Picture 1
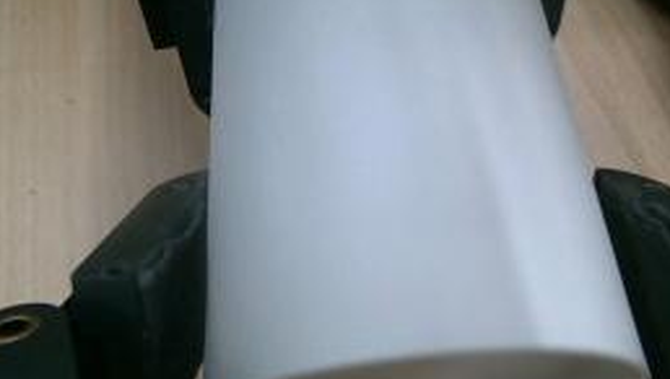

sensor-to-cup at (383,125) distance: 6.3 cm.
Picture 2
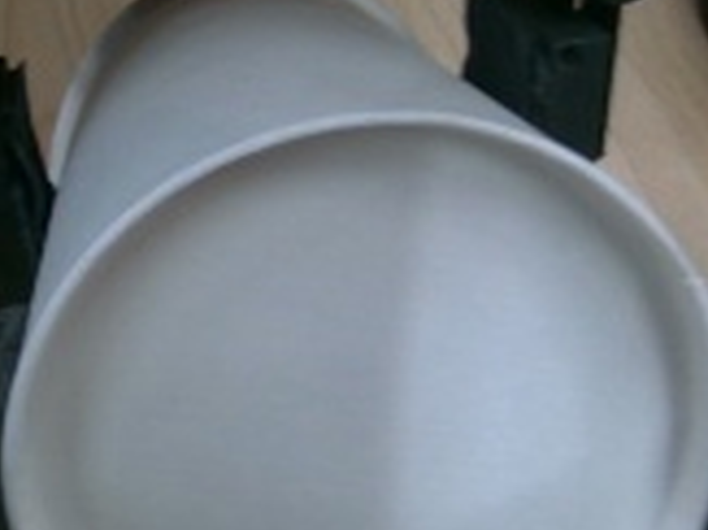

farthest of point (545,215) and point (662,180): Point (662,180).
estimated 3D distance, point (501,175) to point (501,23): 6.3 cm.
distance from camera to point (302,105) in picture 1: 6.6 cm.
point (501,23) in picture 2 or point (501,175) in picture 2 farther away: Point (501,23) in picture 2.
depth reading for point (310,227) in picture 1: 6.1 cm.
